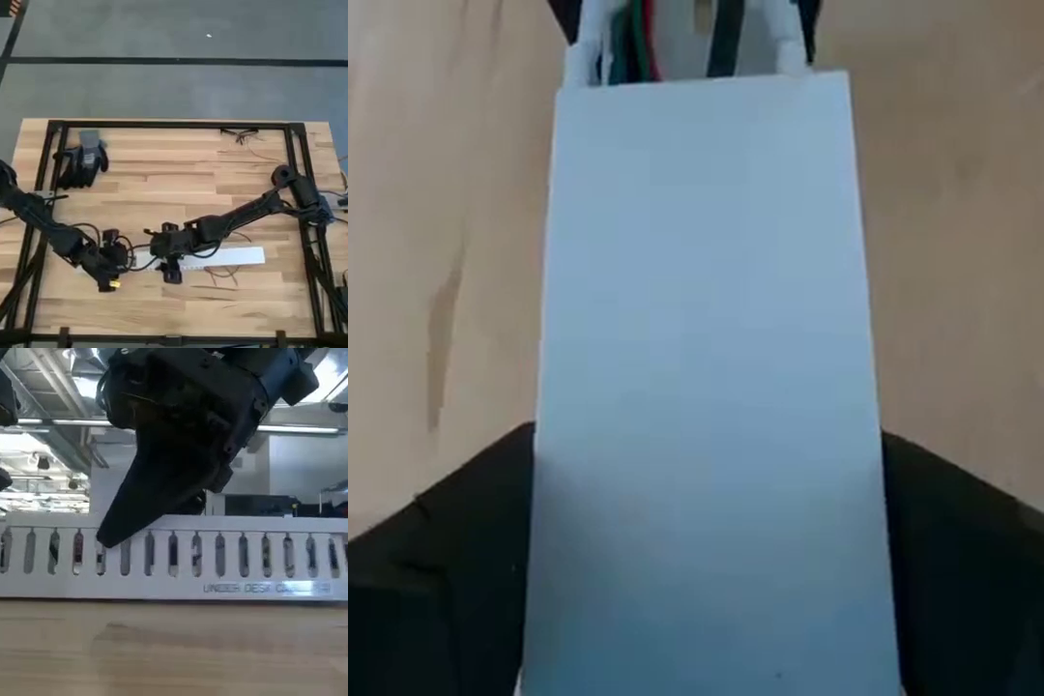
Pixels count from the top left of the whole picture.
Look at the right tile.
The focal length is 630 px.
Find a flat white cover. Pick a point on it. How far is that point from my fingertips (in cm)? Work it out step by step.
Where the fingertips would meet: at (708, 456), depth ~ 10.9 cm
Flat white cover: at (698, 348), depth ~ 8.8 cm
Ahead = object depth - fingertip depth = 8.8 - 10.9 = -2.1 cm
Right of the fingertips ~ -0.3 cm
Down from the fingertips ~ -1.9 cm
Straight-line distance = sqrt(ahead**2 + right**2 + down**2) = sqrt((-2.1)**2 + (-0.3)**2 + (-1.9)**2) = 2.8 cm
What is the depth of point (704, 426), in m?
0.084
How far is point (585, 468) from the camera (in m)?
0.084
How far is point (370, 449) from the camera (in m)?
0.146
